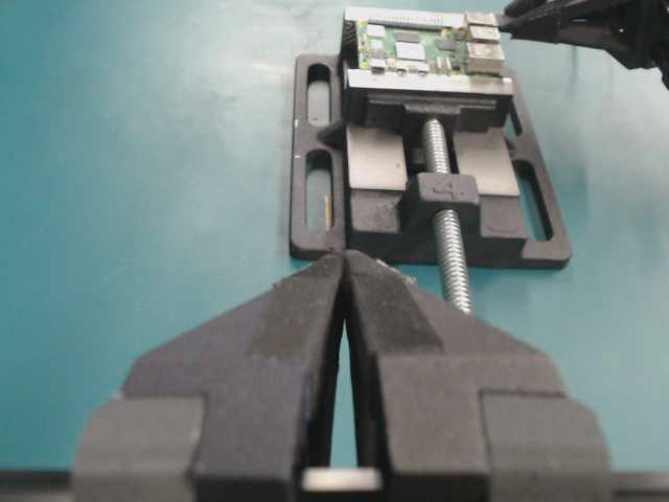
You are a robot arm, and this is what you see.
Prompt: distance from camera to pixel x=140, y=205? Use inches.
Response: It's roughly 15.7 inches from the lens.

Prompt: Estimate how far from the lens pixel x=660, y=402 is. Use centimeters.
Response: Close to 34.1 centimeters.

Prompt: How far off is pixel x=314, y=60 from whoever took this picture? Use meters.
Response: Roughly 0.495 meters.

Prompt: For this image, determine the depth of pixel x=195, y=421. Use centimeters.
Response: About 7.0 centimeters from the camera.

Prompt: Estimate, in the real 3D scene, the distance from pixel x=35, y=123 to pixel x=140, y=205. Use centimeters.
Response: They're about 10.6 centimeters apart.

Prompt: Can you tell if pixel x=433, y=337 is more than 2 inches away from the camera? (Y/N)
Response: Y.

